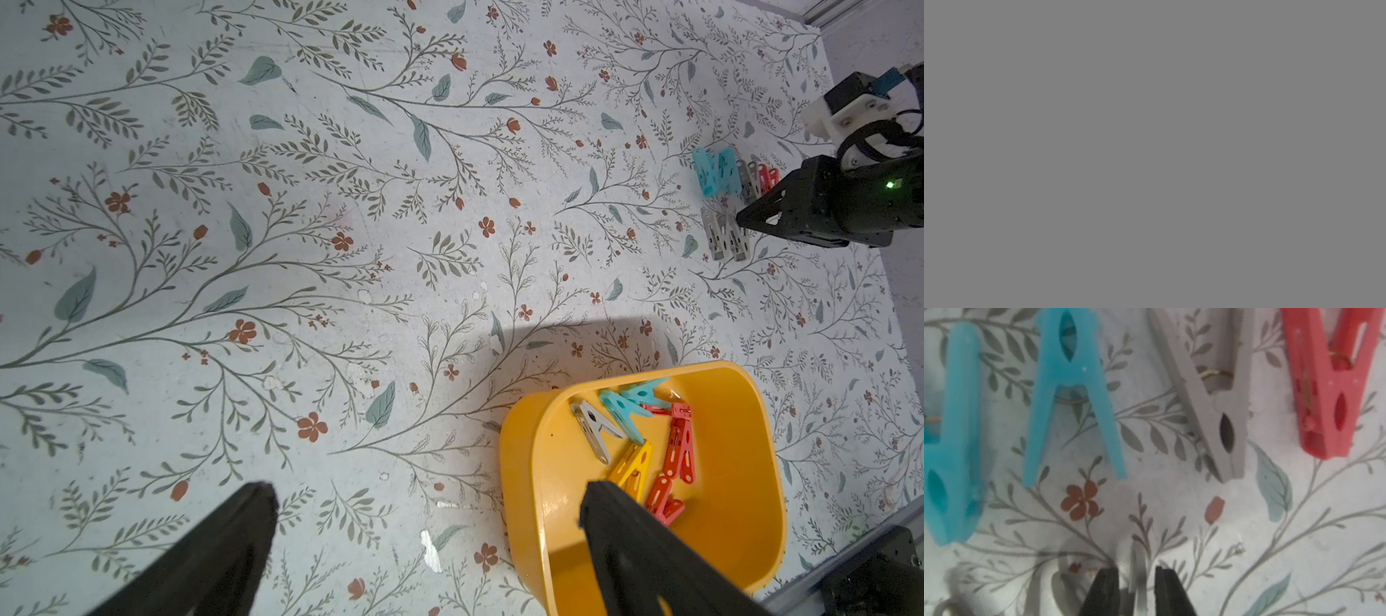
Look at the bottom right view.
Prompt: The teal pin at 933,437, relative to the gripper: left side or right side?
Response: Left

Prompt: In this wrist-cam shot, is the red pin at 1332,367 on the left or the right side of the fingers?
Response: Right

Prompt: How far must the jaws travel forward to reach the level of the teal pin at 933,437?
Response: 0.9 cm

Prompt: Measure the sideways offset of the grey pin at 1222,408 from the jaws.
Response: Right: 2.5 cm

Prompt: To center the pale pin at 1138,599 on the gripper's axis, what sideways and vertical motion is required?
Response: Right: 0.0 cm, then down: 1.1 cm

Prompt: In the hand cam, gripper up or down to aim squarely at the grey pin at 1222,408?
Response: Up

